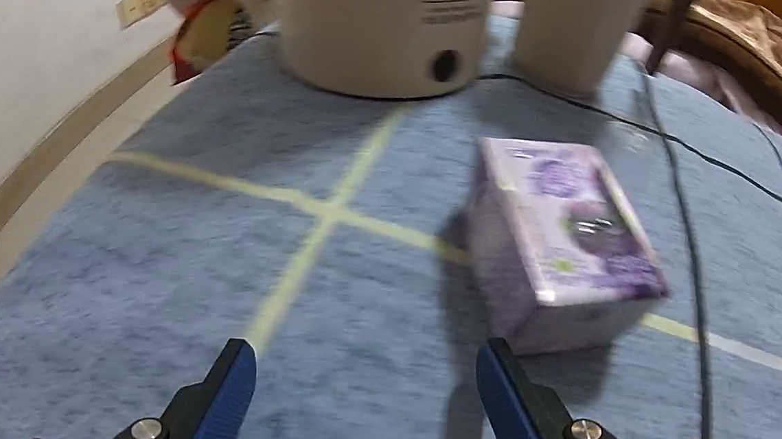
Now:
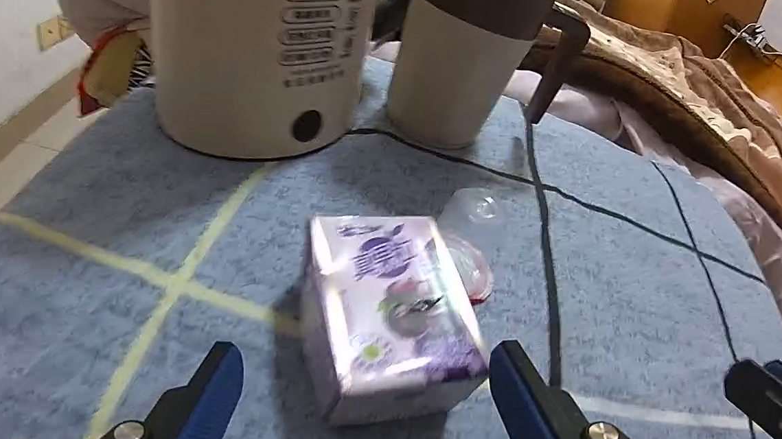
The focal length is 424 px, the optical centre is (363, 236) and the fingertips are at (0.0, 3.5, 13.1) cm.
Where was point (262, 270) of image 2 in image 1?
[420, 199]
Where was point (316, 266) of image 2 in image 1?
[496, 183]
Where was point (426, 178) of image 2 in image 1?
[563, 121]
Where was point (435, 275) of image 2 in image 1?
[610, 198]
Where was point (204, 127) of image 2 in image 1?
[337, 65]
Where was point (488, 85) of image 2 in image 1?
[610, 34]
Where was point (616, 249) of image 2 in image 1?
[736, 201]
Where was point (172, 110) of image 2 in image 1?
[300, 50]
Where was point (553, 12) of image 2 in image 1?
out of view
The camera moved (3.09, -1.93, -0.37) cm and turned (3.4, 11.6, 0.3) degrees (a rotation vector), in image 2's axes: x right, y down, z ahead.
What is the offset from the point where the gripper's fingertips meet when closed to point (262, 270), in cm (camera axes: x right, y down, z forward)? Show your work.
In image 1: (420, 199)
Lens distortion: small
Corrected for the turn = (420, 199) rotated by (-3.4, -11.6, -0.3) degrees = (334, 224)
Parallax in x = 334 - 262 = 72 px
Pixels from centre = 334 - 363 = -29 px
Depth = (focal length × move right - pixels from centre × move ahead) / parallax = (424 × 3.09 - (-29) × (-0.37)) / 72 = (1310.16 - 10.73) / 72 = 1299.43 / 72 = 18.0 cm
Right of the camera = (x - centre x) × depth / focal length = (262 - 363) × 18.0 / 424 = -4.3 cm
Down from the camera = (y - centre y) × depth / focal length = (270 - 236) × 18.0 / 424 = 1.4 cm
From the fingertips = (right, down, depth) - fingertips = (-4.3, 1.4, 18.0) - (0.0, 3.5, 13.1) = (-4.3, -2.1, 4.9) cm
If I closed now, would that point be between the fingertips? no
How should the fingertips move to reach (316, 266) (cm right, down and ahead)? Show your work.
In image 1: (496, 183)
Lens distortion: small
Corrected for the turn = (496, 183) rotated by (-3.4, -11.6, -0.3) degrees = (406, 210)
Parallax in x = 406 - 316 = 90 px
Pixels from centre = 406 - 363 = 43 px
Depth = (focal length × move right - pixels from centre × move ahead) / parallax = (424 × 3.09 - 43 × (-0.37)) / 90 = (1310.16 - (-15.91)) / 90 = 1326.07 / 90 = 14.7 cm
Right of the camera = (x - centre x) × depth / focal length = (316 - 363) × 14.7 / 424 = -1.6 cm
Down from the camera = (y - centre y) × depth / focal length = (266 - 236) × 14.7 / 424 = 1.0 cm
From the fingertips = (right, down, depth) - fingertips = (-1.6, 1.0, 14.7) - (0.0, 3.5, 13.1) = (-1.6, -2.5, 1.6) cm
If I closed now, would that point be between the fingertips? no
